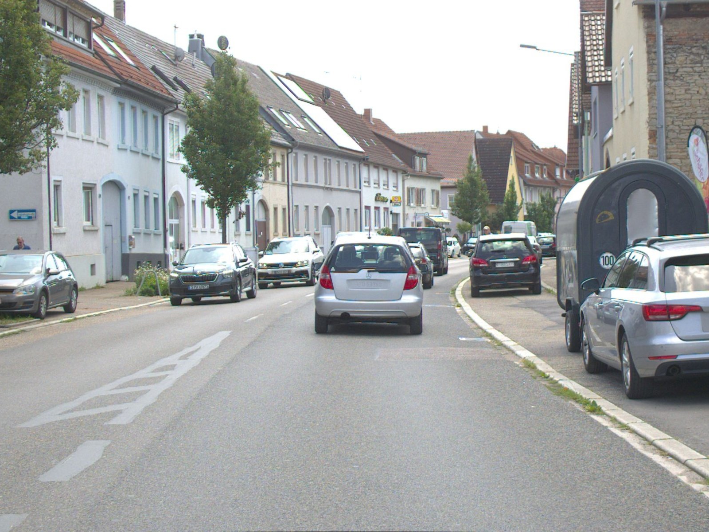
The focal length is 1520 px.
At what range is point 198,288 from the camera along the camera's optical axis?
3810 centimetres

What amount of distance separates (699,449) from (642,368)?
3484 millimetres

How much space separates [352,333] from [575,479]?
13.9m

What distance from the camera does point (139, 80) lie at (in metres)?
51.0

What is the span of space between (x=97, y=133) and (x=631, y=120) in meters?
16.3

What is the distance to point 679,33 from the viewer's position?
122 feet

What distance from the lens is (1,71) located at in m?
28.6

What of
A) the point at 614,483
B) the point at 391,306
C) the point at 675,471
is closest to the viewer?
the point at 614,483

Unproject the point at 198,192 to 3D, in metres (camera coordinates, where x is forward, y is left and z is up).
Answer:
(62.30, 6.39, 2.99)

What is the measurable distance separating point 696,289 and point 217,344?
371 inches

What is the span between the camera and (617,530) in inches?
311

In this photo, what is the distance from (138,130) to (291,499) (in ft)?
147

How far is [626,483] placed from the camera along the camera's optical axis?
30.3 feet

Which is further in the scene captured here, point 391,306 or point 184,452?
point 391,306

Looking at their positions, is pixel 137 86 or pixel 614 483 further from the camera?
pixel 137 86

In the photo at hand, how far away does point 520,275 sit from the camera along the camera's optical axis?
37.7 meters

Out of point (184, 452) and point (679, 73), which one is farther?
point (679, 73)

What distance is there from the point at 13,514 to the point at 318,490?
177 cm

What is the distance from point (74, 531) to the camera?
793 cm

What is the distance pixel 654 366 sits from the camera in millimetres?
13666

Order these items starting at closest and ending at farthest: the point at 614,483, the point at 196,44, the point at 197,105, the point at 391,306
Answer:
the point at 614,483 < the point at 391,306 < the point at 197,105 < the point at 196,44

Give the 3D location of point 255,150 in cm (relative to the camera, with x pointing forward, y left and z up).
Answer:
(5429, 357, 409)

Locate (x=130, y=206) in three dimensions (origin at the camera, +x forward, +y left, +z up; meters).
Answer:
(51.90, 7.64, 2.03)
